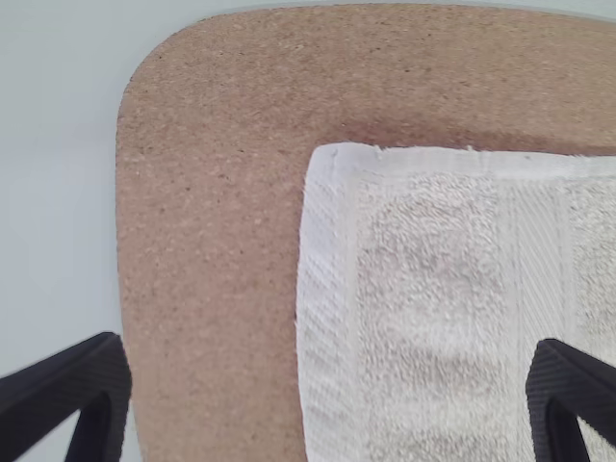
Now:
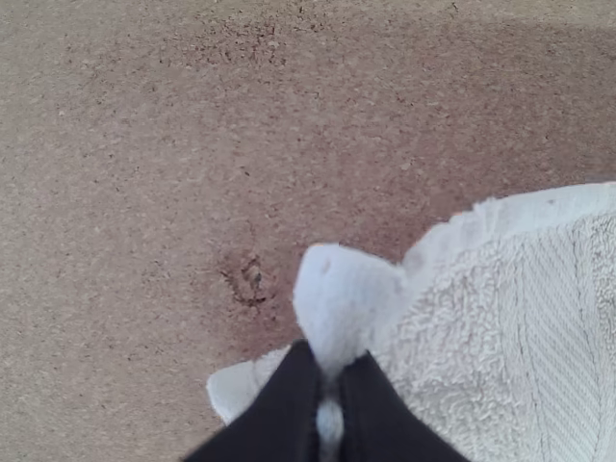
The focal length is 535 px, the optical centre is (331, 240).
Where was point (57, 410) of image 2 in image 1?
out of view
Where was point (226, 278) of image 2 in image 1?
out of view
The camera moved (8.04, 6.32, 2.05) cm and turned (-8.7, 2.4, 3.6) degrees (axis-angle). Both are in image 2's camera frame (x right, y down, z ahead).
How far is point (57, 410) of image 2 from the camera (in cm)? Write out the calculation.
Same point in image 1: out of view, so can't triangulate
Depth by eye ≈ 14.8 cm
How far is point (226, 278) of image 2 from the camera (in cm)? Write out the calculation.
Same point in image 1: out of view, so can't triangulate
Depth by eye ≈ 14.8 cm
